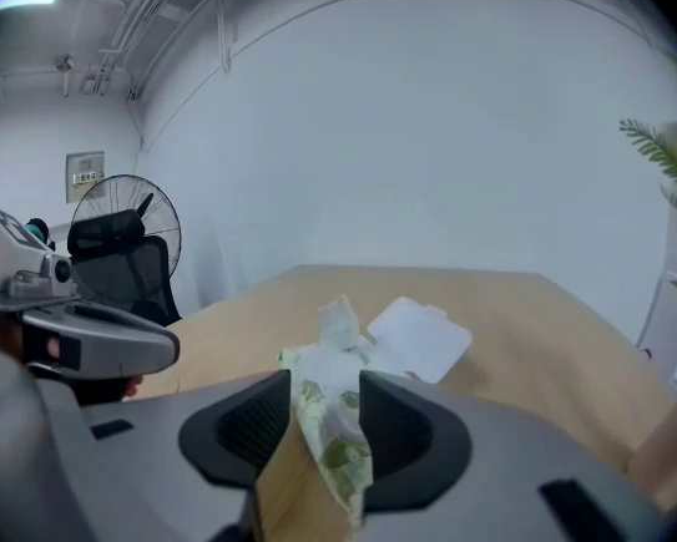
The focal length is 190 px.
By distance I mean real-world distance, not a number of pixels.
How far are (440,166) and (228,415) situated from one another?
771mm

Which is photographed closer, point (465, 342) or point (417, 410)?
point (417, 410)

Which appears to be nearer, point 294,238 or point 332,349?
point 332,349

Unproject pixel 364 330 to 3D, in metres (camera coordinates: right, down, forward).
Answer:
(0.045, 0.102, 0.311)

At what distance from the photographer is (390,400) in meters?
0.072

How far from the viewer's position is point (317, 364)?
0.149 m

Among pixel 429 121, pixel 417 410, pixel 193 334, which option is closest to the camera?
pixel 417 410

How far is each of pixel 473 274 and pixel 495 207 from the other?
25.1 cm

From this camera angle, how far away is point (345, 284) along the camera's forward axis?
1.810 ft

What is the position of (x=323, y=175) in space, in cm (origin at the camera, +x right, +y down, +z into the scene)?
(-6.0, -40.0, 73.7)

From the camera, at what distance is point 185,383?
19.5cm

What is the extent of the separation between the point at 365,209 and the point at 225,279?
3.566ft

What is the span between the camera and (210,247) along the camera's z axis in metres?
1.193

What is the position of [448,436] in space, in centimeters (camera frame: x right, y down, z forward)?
(3.6, 5.2, 4.3)

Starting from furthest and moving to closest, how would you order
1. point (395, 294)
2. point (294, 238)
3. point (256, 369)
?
point (294, 238) > point (395, 294) > point (256, 369)

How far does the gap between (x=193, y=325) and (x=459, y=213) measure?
85.1cm

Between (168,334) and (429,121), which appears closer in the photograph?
(168,334)

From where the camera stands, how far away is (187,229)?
4.200 ft

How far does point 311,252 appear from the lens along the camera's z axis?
860mm

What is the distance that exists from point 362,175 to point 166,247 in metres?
0.929

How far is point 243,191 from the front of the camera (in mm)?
928

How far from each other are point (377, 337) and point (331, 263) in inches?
26.24

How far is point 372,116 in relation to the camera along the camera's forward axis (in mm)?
600
